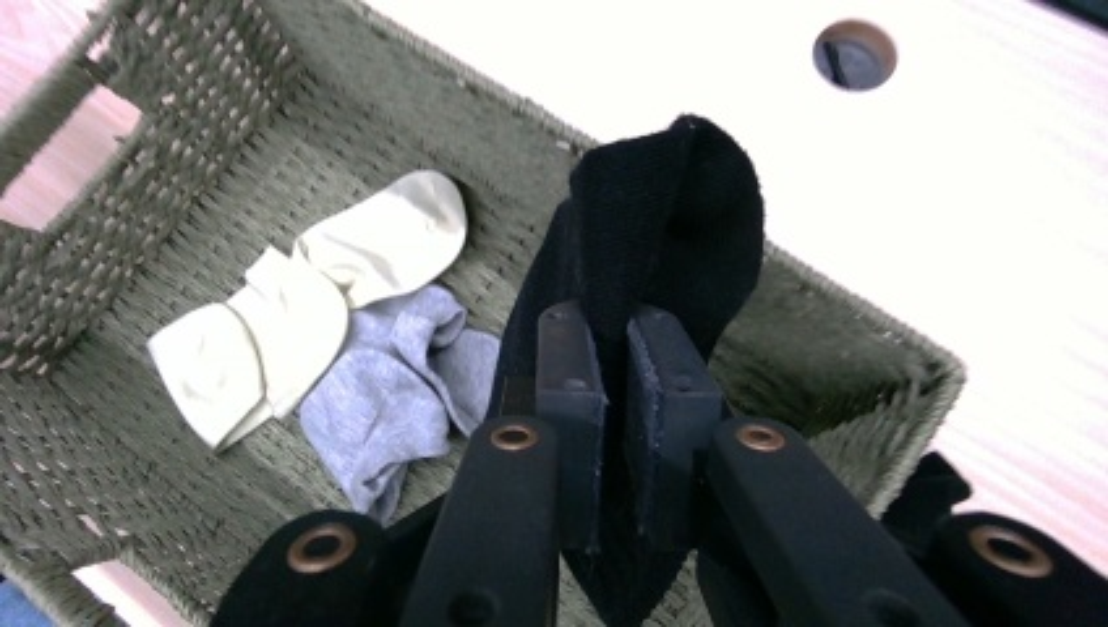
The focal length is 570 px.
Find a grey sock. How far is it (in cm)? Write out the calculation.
Pixel: (406, 385)
Opposite edges: (325, 463), (464, 317)
Apparent span = sqrt((464 - 325)^2 + (463 - 317)^2) = 202 px
True span ≈ 10.6 cm
Distance = focal length * true span / apparent span = 570 * 10.6 / 202 = 29.9 cm
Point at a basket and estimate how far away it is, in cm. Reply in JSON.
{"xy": [299, 100], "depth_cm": 36.3}
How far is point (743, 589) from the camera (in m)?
0.066
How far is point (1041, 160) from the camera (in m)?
0.325
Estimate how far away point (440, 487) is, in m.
0.312
